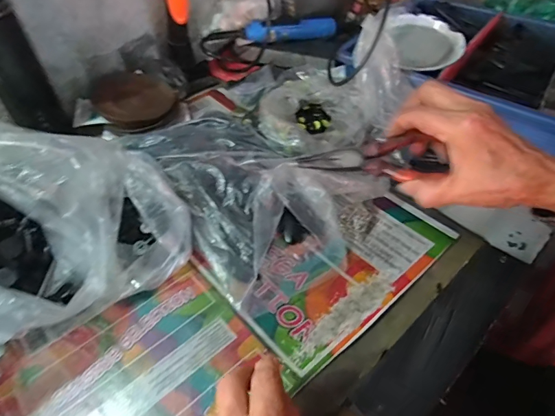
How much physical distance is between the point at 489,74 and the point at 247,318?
0.52m

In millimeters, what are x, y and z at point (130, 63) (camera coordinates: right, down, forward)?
(-246, -242, 666)

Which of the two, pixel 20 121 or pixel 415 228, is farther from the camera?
pixel 20 121

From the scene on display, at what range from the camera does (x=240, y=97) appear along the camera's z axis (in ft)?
2.09

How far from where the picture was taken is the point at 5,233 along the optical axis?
0.40 m

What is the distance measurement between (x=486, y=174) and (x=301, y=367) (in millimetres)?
218

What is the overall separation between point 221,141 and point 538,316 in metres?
0.68

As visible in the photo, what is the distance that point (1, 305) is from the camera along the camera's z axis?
313 millimetres

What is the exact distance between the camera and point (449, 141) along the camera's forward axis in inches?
11.79

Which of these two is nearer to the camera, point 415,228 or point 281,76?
point 415,228

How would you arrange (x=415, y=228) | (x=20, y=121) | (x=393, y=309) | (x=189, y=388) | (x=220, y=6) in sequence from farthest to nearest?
(x=220, y=6) → (x=20, y=121) → (x=415, y=228) → (x=393, y=309) → (x=189, y=388)

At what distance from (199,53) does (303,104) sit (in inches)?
10.32

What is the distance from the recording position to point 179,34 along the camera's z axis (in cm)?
66.2

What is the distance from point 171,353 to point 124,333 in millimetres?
53

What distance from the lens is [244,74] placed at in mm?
711

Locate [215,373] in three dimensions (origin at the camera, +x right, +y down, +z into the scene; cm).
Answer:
(-5.4, 14.5, 34.7)

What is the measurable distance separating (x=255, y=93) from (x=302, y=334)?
0.39 meters

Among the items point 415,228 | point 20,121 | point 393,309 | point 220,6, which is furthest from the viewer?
point 220,6

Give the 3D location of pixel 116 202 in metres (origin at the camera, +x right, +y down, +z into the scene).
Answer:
(-0.156, -0.005, 0.386)

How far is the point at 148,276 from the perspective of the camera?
40.6 cm

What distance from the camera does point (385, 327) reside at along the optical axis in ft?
1.21

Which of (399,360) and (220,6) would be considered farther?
(220,6)

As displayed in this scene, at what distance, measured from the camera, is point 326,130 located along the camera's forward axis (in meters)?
0.52
